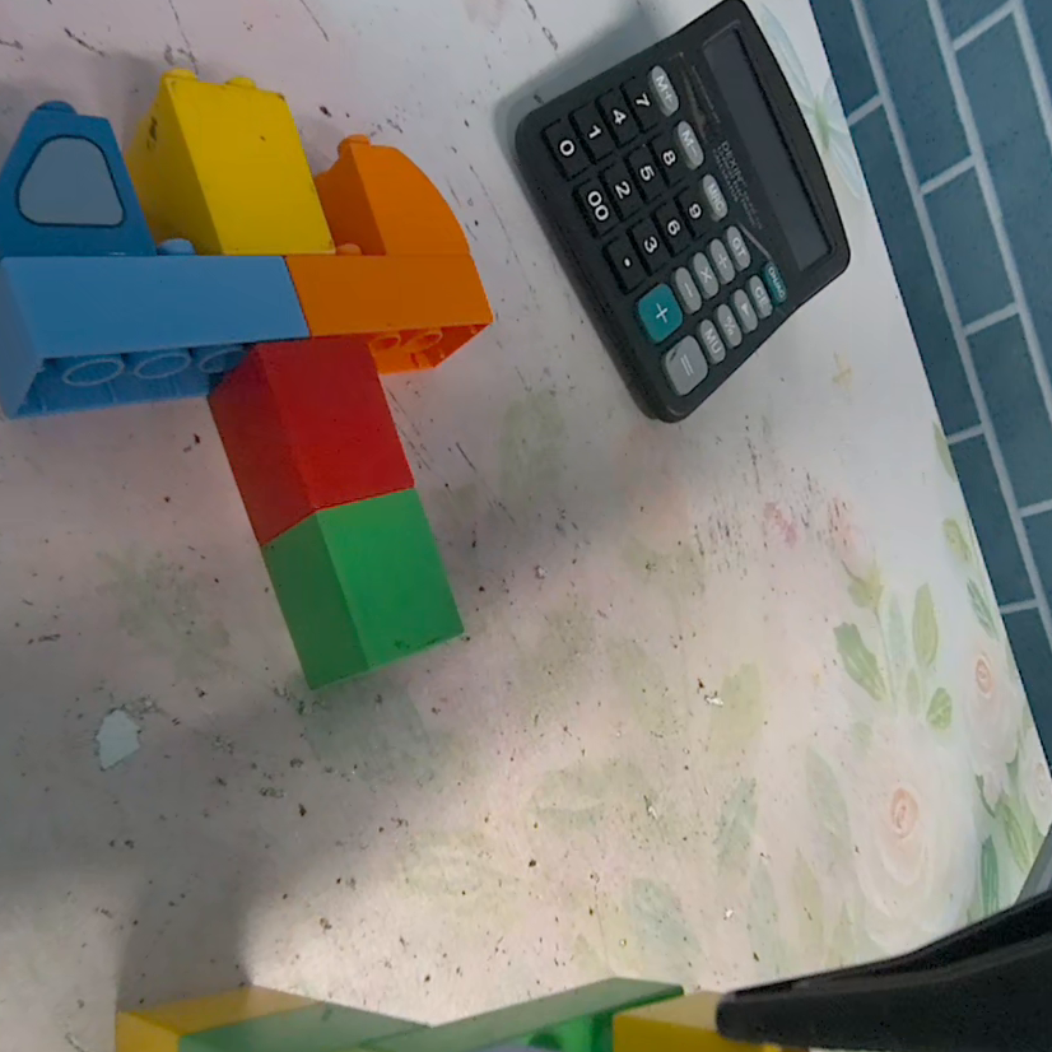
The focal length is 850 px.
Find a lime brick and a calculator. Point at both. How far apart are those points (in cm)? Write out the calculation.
Lime brick: pixel (364, 594), depth ≈ 20.8 cm
Calculator: pixel (670, 159), depth ≈ 34.4 cm
Offset in the image plane ≈ 19.8 cm
Depth offset = 34.4 − 20.8 = 13.6 cm
Straight-line distance = √(offset in the image plane² + depth offset²) = √(19.8² + 13.6²) = 24.0 cm
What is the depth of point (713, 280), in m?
0.354
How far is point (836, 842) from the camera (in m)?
0.389
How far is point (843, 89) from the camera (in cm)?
57.8
